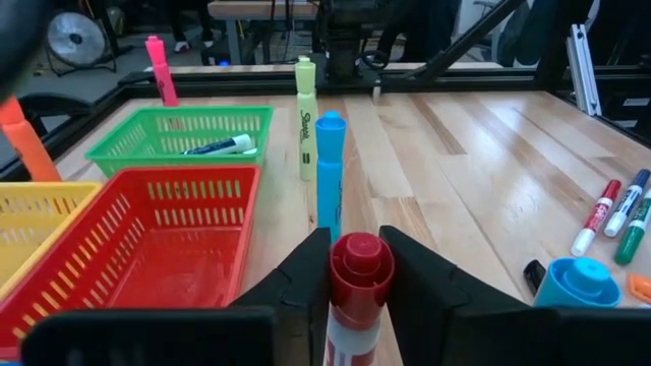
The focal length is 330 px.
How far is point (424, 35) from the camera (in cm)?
203.1
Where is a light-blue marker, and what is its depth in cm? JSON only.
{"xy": [331, 123], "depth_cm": 19.1}
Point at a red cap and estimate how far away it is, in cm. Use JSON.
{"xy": [611, 191], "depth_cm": 31.6}
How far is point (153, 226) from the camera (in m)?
0.28
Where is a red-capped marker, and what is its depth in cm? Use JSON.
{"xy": [586, 235], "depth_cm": 26.8}
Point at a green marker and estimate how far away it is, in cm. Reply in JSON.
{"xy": [634, 234], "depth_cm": 26.6}
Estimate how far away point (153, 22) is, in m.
4.37
